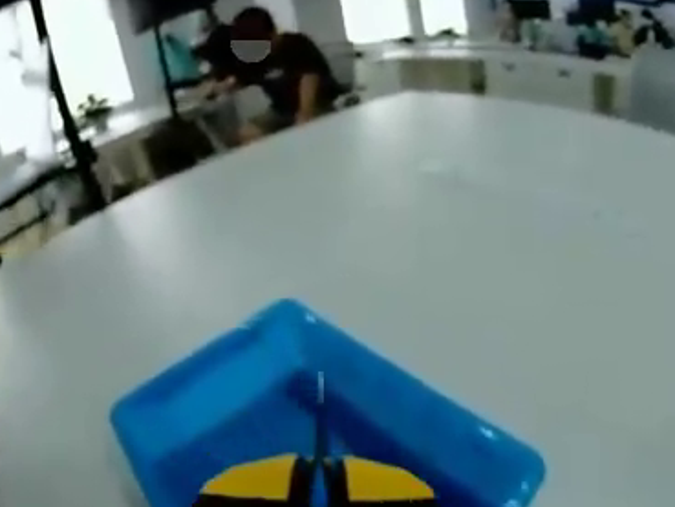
Question: Estimate the camera's range to the spot at pixel (606, 299). Answer in millimeters. Don't use digits.
Answer: two hundred forty-nine millimetres

Question: What distance separates the spot at pixel (282, 233) from the camera? Answer in millimeters. Don't use digits.
Answer: four hundred fourteen millimetres

Question: Which is nearest the camera out of the blue container seen at (257, 394) and the spot at pixel (53, 11)?
Answer: the blue container seen at (257, 394)

Question: Can you tell how far the spot at pixel (597, 387) is from the camera? Answer in millimeters. Don't use digits.
Answer: one hundred eighty-eight millimetres

Question: Using depth, how far is the blue container seen at (257, 394) from the spot at pixel (99, 6)? Answer in millimeters. Don't use digits.
Answer: four thousand two hundred ninety-two millimetres

